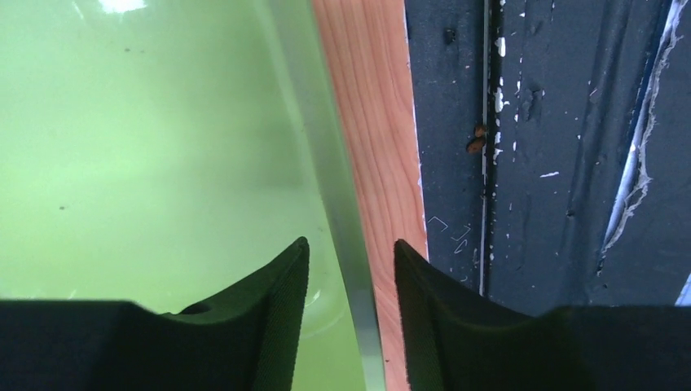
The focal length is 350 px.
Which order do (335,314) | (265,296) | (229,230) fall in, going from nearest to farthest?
(265,296) → (229,230) → (335,314)

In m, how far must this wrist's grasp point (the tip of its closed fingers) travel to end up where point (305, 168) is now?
0.049

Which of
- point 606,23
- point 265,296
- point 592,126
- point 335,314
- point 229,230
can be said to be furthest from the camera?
point 335,314

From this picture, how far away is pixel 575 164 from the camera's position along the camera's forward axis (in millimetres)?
173

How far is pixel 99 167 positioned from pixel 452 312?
0.188 m

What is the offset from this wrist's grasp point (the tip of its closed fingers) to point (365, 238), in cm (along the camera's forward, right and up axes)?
(5.4, 0.9, -0.4)

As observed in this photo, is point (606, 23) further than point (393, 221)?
No

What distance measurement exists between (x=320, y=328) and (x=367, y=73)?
18.1 cm

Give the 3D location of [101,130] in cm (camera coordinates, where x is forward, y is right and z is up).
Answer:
(16.7, -12.0, 3.3)

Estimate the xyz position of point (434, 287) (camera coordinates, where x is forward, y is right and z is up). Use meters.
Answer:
(0.090, 0.021, -0.023)

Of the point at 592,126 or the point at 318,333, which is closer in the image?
the point at 592,126

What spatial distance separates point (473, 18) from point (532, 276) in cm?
15.8

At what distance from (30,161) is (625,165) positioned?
0.298 meters

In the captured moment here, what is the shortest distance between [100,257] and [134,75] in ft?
0.411

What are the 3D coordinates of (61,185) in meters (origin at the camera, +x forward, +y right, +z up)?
(0.185, -0.154, 0.007)

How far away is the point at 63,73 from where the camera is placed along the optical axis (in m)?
0.152

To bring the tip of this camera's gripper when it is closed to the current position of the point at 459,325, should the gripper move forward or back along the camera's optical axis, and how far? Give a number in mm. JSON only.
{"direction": "back", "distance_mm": 93}

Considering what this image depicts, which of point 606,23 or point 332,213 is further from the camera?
point 332,213

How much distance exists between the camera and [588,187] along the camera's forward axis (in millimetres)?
180

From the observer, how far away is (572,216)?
19.1cm

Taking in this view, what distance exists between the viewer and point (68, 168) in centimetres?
17.9

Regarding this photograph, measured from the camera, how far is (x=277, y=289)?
0.290 ft

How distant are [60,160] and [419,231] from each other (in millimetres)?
191

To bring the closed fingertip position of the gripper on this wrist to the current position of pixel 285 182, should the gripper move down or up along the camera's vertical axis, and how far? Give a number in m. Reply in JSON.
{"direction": "up", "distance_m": 0.027}

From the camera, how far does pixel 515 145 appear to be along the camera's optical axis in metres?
0.168

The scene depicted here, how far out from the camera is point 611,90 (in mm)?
151

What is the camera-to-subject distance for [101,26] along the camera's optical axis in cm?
14.1
